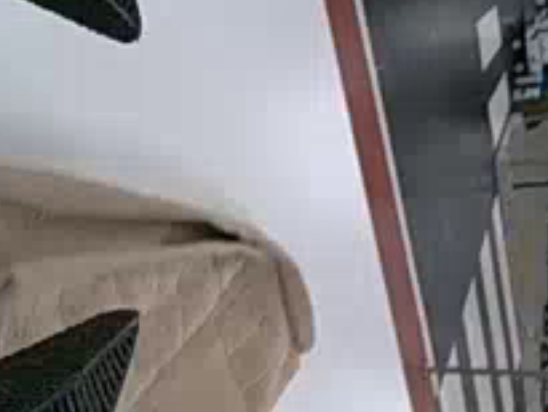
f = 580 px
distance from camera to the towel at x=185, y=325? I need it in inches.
It's about 15 in away.

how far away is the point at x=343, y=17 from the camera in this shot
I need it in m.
Estimated at 2.77 m.

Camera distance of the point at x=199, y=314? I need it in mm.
The depth is 379 mm.

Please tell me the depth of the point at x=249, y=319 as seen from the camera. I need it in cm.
Somewhere near 41 cm.

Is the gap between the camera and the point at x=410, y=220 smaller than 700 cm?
Yes

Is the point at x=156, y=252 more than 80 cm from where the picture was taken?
No

